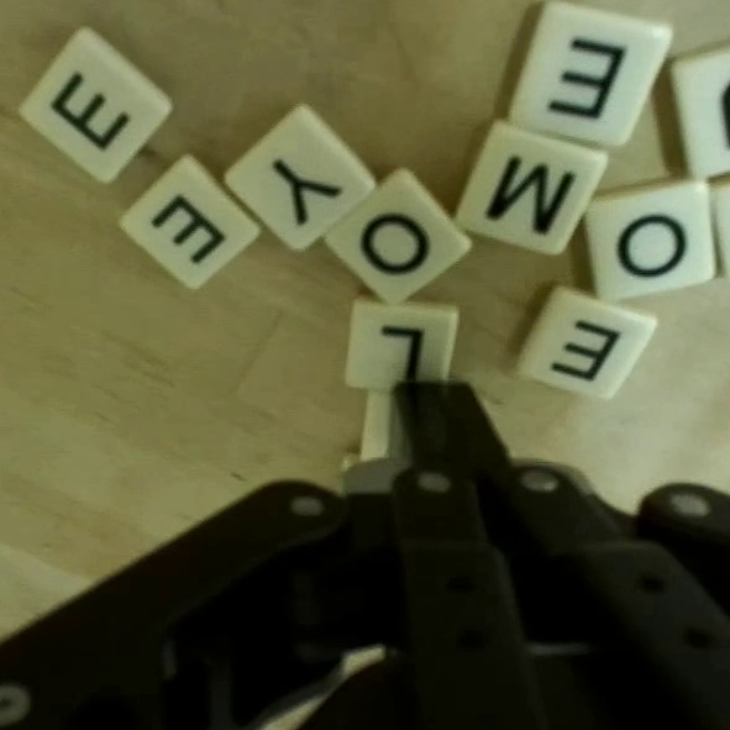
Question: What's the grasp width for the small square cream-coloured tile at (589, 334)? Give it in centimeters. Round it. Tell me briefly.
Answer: The physical width of the small square cream-coloured tile at (589, 334) comes out to 2 cm.

